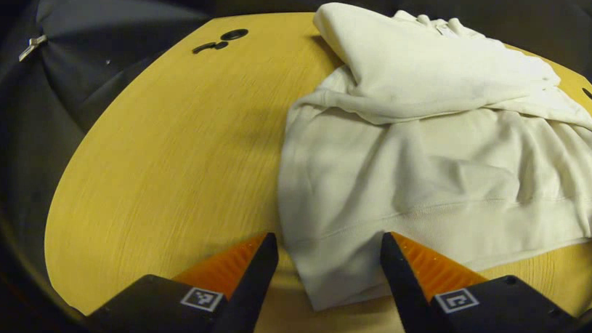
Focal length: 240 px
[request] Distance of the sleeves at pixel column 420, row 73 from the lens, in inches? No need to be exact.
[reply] 9 inches
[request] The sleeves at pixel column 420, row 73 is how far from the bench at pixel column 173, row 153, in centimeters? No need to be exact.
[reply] 29 centimeters
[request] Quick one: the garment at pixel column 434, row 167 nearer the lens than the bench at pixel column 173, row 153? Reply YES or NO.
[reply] YES
